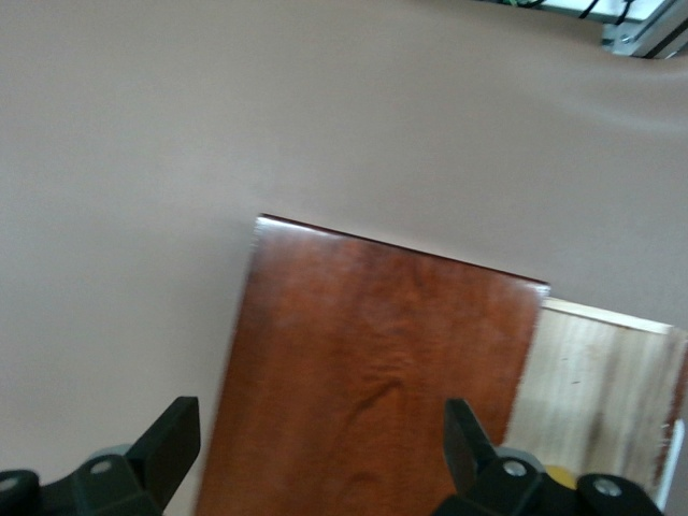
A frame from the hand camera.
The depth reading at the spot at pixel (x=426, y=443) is 35.8 centimetres.
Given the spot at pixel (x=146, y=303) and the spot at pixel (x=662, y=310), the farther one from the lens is the spot at pixel (x=146, y=303).
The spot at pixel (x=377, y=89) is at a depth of 57.6 centimetres.
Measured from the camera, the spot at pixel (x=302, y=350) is 37.7 centimetres away.
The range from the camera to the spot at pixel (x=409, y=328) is 36.0 centimetres.
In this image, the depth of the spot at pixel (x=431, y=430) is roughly 35.8 centimetres.
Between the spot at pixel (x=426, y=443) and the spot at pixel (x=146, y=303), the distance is 47.8 centimetres.
